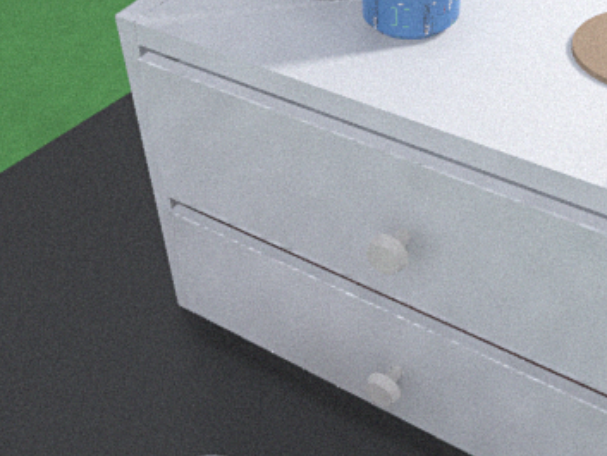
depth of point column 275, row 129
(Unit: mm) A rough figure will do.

591

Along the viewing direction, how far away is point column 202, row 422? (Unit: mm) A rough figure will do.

743

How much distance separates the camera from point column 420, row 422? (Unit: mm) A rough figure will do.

701

